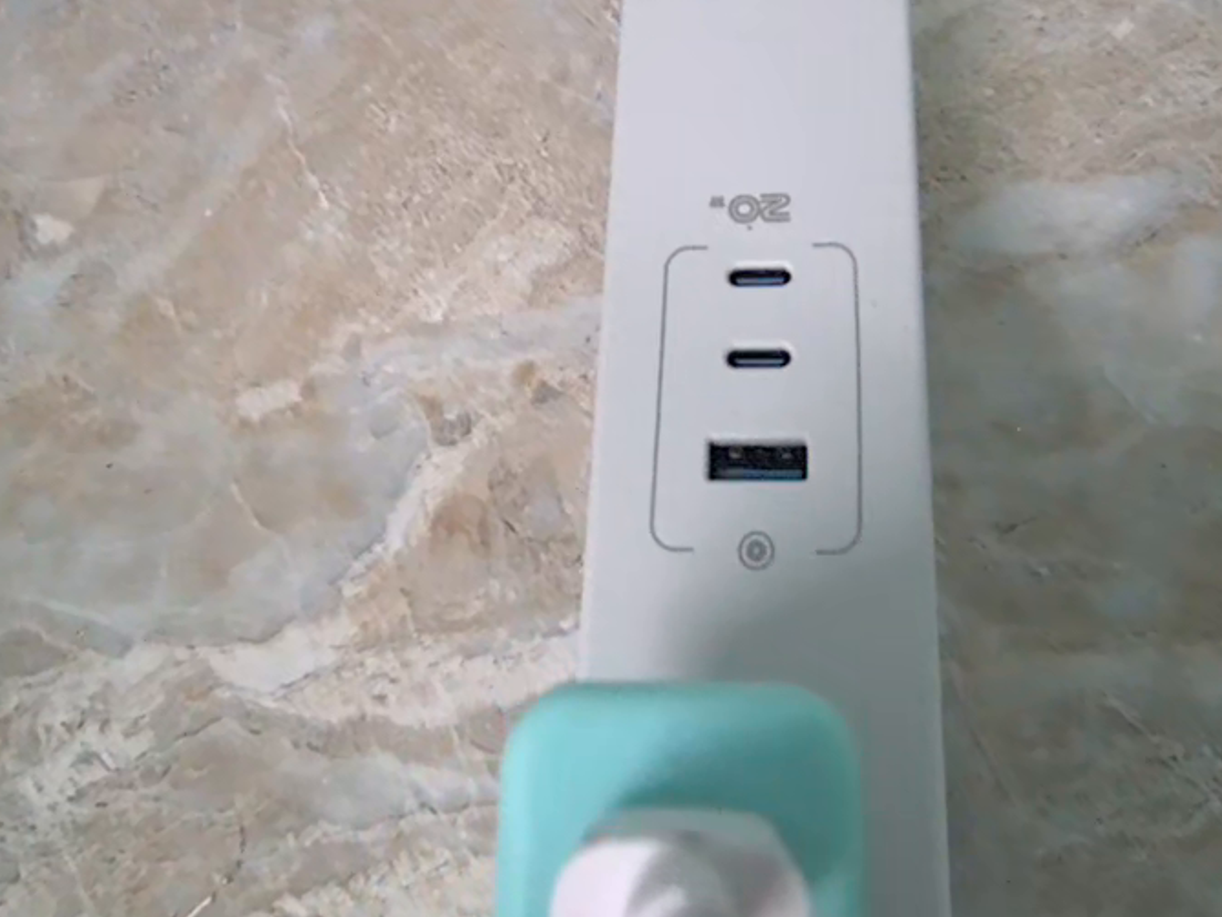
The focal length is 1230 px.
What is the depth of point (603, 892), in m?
0.075
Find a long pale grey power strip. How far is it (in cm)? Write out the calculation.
Pixel: (742, 579)
Edge pixels: (590, 497), (931, 481)
Apparent span = √((931 − 590)² + (497 − 481)²) = 341 px
Physical span ≈ 4.2 cm
Depth = focal length × physical span / apparent span = 1230 × 4.2 / 341 = 15.1 cm
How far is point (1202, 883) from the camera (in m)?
0.159
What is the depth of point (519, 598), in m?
0.183
